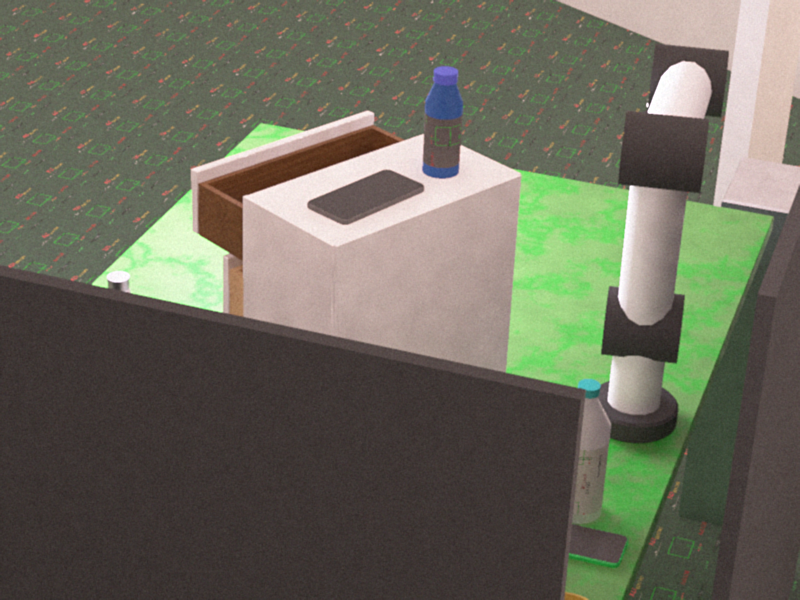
Question: Tell me the distance between the camera and pixel <728, 295>. Give it in m. Digits only.
Answer: 3.18

Question: Tell me the distance between the camera and the phone at <365, 196>. Give it in m. Digits only.
Answer: 2.31

Question: Tell me the distance between the camera and pixel <751, 544>. Give it in m. Digits only.
Answer: 2.38

Question: Tell me the distance between the camera and the bottle at <443, 126>. Give it in m. Digits only.
Answer: 2.35

Question: Tell me the distance between the camera and pixel <738, 5>. Give it in m. Digits only.
Answer: 6.09

Question: Tell me the distance between the camera and pixel <43, 181>. Give it in m. Digits only.
Answer: 5.26

Question: What's the range from the camera to pixel <602, 543> in m? Digits only.
Answer: 2.54

